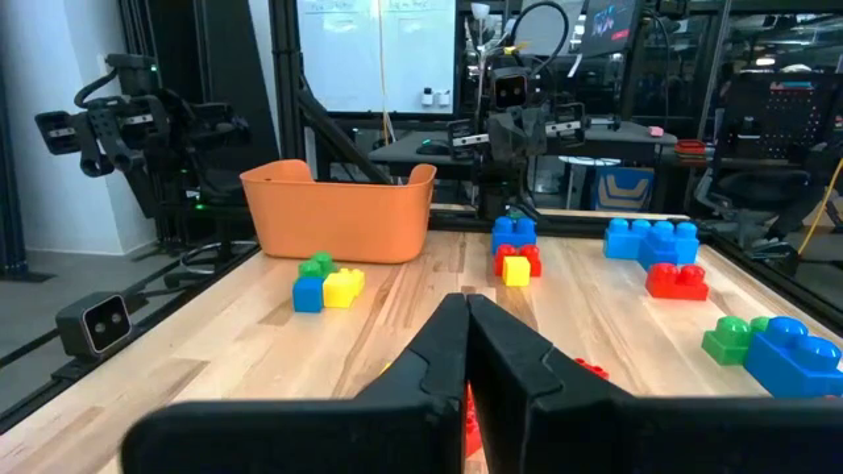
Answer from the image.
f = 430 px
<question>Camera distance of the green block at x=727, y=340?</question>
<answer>40.2 centimeters.</answer>
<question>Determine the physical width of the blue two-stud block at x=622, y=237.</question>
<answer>5.1 centimeters.</answer>
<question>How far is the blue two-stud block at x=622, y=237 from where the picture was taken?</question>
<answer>65.0 centimeters.</answer>
